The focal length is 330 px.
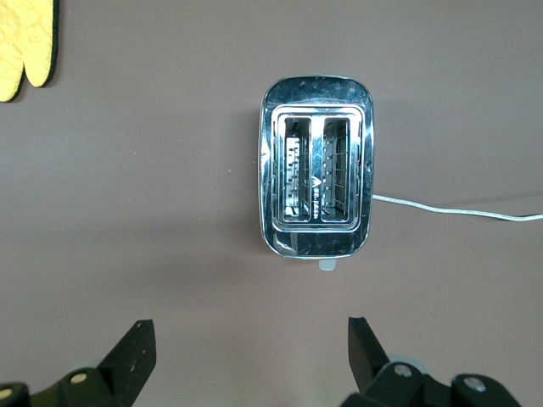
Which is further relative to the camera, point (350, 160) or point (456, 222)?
point (456, 222)

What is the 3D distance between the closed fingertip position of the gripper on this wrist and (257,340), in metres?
0.537

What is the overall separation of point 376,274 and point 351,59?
16.00 inches

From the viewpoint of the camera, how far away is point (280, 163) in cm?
43.9

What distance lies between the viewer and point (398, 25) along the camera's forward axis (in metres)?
0.588

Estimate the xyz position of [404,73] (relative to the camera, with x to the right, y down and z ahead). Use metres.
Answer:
(0.239, -0.241, 0.596)

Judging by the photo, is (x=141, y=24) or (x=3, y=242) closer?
(x=141, y=24)

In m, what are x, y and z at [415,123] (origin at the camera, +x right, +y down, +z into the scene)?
(0.262, -0.151, 0.606)

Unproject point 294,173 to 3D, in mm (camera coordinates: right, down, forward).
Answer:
(30, -45, 469)

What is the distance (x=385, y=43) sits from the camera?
592 mm

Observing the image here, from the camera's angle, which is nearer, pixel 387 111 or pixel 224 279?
pixel 387 111

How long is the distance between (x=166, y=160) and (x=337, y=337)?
48.0 centimetres

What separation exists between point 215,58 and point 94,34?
0.227 meters

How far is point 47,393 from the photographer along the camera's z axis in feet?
0.344

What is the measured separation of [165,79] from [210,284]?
15.69 inches

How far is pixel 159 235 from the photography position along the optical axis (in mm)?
636

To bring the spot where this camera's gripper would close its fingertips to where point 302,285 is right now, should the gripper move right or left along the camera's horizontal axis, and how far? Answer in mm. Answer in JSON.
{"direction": "right", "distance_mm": 67}

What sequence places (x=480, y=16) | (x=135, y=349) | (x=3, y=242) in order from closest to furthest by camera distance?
(x=135, y=349) → (x=480, y=16) → (x=3, y=242)

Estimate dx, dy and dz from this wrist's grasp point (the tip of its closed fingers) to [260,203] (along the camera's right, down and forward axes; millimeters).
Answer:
(-7, -61, 284)

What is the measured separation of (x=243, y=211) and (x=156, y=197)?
0.551ft

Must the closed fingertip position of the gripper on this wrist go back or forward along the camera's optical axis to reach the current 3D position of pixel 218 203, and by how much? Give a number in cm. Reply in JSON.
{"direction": "forward", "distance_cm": 46.4}

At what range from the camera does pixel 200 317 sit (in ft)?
2.141

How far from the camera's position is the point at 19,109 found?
2.017 ft

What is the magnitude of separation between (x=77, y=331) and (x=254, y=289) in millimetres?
370

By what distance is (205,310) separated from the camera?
65.1 centimetres

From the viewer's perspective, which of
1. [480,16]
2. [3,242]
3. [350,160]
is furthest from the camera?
[3,242]

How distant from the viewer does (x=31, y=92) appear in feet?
2.006
